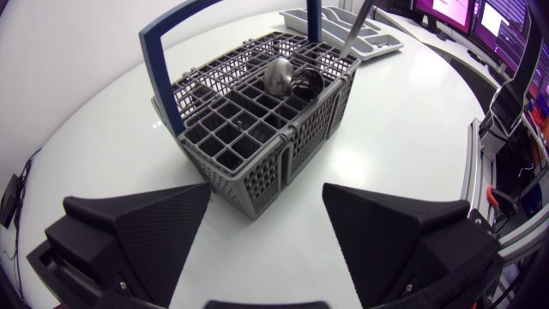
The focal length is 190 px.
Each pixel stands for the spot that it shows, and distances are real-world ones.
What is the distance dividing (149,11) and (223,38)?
28.4cm

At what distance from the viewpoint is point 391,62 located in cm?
44.6

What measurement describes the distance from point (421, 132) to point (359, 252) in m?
0.337

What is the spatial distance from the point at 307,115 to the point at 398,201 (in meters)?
0.108

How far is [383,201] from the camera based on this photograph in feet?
0.209

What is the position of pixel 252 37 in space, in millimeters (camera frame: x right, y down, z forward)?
(-44, -324, 553)

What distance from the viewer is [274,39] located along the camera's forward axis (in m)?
0.253

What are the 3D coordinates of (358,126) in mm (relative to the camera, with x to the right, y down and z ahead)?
(154, -22, 300)

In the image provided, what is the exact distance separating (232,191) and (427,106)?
448mm

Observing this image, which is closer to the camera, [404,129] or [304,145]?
[304,145]

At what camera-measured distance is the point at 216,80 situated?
0.629ft

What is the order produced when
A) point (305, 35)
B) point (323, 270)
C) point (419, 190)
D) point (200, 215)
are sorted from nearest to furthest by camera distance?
point (200, 215) → point (323, 270) → point (419, 190) → point (305, 35)

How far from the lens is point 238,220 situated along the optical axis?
0.721ft

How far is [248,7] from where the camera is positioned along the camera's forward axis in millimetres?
705

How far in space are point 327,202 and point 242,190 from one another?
0.065m

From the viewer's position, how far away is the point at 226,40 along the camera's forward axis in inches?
21.83

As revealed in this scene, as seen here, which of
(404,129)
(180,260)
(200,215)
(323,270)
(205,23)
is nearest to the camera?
(180,260)

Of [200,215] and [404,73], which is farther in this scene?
[404,73]

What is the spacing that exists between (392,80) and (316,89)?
1.198 ft

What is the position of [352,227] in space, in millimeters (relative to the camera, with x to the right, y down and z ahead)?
(41, 41, 79)

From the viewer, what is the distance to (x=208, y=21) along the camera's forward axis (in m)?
0.634

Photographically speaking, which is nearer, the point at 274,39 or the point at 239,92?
the point at 239,92

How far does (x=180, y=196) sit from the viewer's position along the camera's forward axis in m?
0.078
